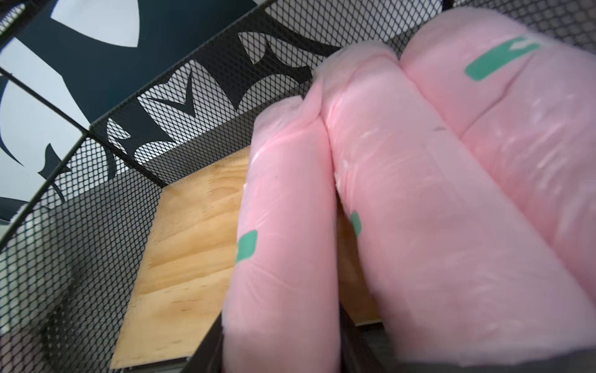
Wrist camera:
Find out if the spot at x=389, y=305 is farther than 2.9 cm from the camera
[A] Yes
[B] No
Answer:
A
How much depth separates the spot at x=527, y=338 from the spot at x=286, y=150?
[A] 5.0 cm
[B] 10.2 cm
Answer:
A
For this image, is the spot at x=389, y=323 less than 4 cm away from the camera?
[A] No
[B] Yes
Answer:
A
I want to know how far the spot at x=218, y=329 is from the camera.
[A] 7.4 cm
[B] 13.9 cm
Answer:
A
